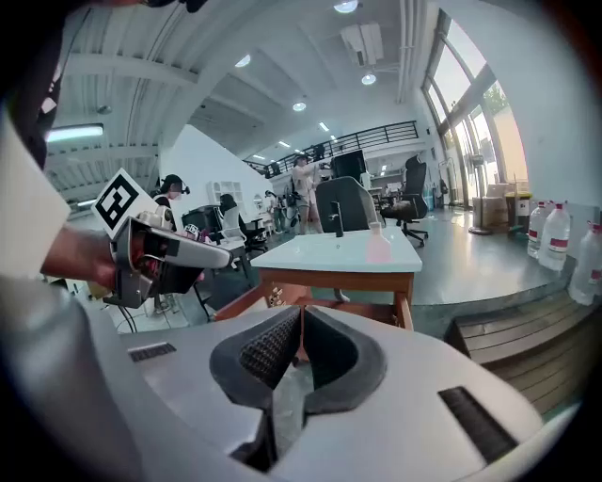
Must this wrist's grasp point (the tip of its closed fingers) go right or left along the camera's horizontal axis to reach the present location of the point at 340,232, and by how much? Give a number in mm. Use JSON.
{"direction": "right", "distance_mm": 219}

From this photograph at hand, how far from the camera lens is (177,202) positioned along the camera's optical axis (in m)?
2.333

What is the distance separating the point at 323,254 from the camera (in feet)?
1.791

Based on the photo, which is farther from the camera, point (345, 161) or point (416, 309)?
point (345, 161)

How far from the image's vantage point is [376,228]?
0.379 metres

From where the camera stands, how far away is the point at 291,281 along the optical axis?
1.779 feet

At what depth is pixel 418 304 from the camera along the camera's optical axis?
0.655 metres

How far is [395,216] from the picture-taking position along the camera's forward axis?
164.8 centimetres

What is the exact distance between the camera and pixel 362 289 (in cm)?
41.3

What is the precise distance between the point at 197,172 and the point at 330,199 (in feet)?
11.661

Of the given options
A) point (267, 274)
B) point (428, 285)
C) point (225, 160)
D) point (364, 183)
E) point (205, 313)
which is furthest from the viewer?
point (225, 160)

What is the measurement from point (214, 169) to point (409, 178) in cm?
437.8

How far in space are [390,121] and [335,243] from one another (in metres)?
6.506

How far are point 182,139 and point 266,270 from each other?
4124 mm

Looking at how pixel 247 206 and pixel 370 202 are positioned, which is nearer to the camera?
pixel 370 202

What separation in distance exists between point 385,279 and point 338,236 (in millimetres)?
400

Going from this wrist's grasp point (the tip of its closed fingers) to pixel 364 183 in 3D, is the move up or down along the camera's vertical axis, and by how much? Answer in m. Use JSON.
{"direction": "up", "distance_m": 0.677}

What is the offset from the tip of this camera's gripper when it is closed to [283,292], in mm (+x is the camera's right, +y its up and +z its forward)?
(-82, -235, 616)

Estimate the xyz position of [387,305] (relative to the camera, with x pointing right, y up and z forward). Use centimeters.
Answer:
(44.0, -34.2, 61.6)

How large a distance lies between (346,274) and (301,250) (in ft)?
0.844

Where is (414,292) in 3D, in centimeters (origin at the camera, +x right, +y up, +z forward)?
(76.7, -36.5, 77.0)

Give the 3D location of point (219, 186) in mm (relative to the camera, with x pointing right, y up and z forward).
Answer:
(-2198, 1398, 3441)

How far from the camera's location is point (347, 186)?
96.8cm

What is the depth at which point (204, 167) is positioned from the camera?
3058 mm

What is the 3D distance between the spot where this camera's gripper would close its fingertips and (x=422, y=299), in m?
1.008

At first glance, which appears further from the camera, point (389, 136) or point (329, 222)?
point (389, 136)

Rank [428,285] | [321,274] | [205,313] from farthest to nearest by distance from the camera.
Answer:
1. [205,313]
2. [428,285]
3. [321,274]
